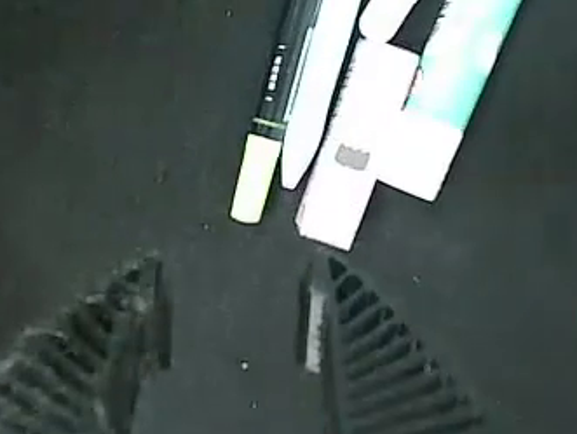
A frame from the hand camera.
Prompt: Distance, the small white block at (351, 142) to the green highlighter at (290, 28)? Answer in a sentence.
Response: My estimate is 3.7 cm.

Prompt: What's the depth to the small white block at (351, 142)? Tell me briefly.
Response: Roughly 22.8 cm from the viewpoint.

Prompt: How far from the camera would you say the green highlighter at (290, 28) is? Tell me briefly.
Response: 22.6 cm, roughly.

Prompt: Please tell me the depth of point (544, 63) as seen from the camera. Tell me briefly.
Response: 24.6 cm or so.

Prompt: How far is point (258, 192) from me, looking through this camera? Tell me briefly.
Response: Around 23.6 cm.

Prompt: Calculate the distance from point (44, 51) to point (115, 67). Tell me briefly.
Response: 2.1 cm

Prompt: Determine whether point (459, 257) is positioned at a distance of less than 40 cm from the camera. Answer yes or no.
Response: Yes.

